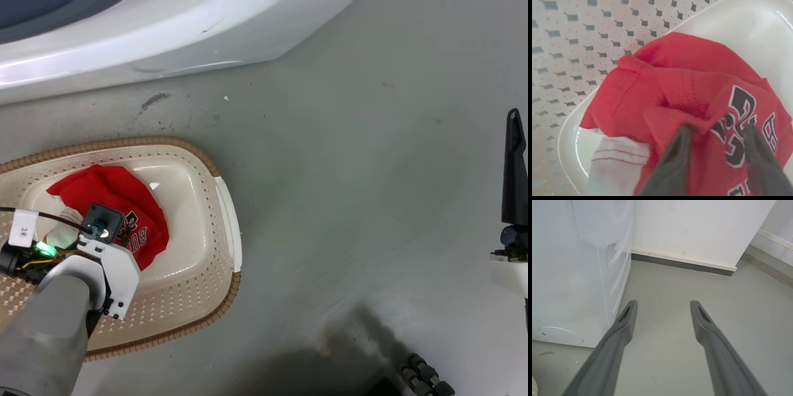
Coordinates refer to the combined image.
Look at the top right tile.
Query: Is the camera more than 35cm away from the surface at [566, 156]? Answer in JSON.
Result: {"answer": false}
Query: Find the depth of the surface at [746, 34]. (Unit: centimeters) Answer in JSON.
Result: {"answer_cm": 20.0}
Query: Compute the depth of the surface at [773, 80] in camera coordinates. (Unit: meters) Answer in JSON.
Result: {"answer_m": 0.197}
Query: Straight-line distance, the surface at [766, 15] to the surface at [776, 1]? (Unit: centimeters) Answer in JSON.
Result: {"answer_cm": 1.4}
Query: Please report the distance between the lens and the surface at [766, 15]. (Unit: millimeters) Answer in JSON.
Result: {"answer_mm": 193}
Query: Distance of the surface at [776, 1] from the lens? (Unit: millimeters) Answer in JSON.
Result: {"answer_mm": 185}
